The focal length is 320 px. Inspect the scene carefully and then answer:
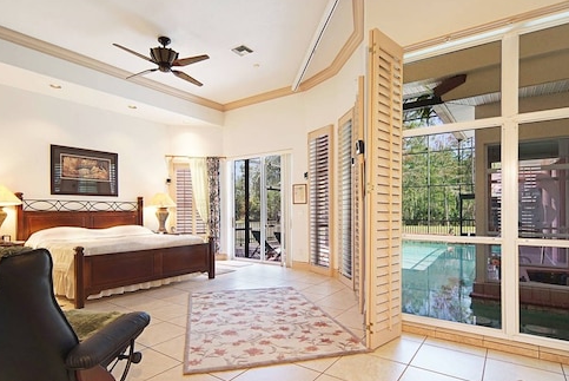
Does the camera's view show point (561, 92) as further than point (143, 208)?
No

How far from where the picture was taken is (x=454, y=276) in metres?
3.00

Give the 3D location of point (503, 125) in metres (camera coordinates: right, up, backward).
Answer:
(1.77, 0.52, -2.59)

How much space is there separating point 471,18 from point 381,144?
1.23 m

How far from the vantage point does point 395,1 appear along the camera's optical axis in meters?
2.96

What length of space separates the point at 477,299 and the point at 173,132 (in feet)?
20.8

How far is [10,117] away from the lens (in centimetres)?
489

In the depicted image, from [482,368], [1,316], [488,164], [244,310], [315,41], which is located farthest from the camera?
[315,41]

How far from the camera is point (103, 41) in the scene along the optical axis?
14.6 feet

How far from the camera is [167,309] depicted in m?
3.68

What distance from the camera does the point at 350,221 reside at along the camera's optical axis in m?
4.60

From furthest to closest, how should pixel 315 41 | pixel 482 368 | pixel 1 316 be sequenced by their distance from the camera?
1. pixel 315 41
2. pixel 482 368
3. pixel 1 316

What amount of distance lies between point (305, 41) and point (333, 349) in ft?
12.8

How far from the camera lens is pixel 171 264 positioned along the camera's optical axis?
4751 mm

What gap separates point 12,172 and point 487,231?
627 centimetres

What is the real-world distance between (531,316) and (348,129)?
10.1 ft

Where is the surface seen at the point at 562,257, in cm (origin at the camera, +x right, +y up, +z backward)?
(221, -54, -252)

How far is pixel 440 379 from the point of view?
6.87 ft

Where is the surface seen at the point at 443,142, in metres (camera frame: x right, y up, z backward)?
(1.48, 0.44, -2.98)

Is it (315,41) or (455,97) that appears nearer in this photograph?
(455,97)

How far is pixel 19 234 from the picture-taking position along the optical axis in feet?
15.9

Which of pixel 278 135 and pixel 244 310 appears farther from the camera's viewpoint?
pixel 278 135

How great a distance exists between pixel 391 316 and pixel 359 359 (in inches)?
20.4
